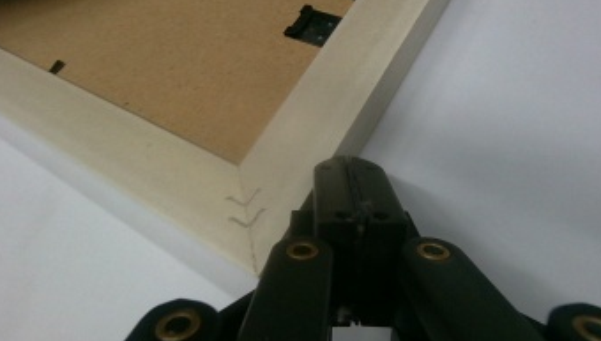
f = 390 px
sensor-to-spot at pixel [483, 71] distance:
5 inches
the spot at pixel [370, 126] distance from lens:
5 inches
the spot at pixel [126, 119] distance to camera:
6 inches
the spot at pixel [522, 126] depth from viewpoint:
5 inches
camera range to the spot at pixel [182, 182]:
5 inches
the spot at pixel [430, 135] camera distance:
5 inches
